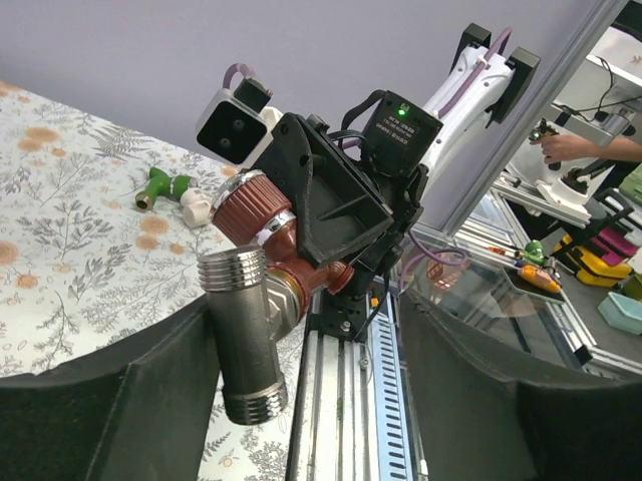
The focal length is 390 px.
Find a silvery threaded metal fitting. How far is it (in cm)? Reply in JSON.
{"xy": [233, 275], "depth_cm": 10.8}
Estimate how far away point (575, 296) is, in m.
2.961
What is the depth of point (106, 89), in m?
0.740
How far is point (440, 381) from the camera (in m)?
0.095
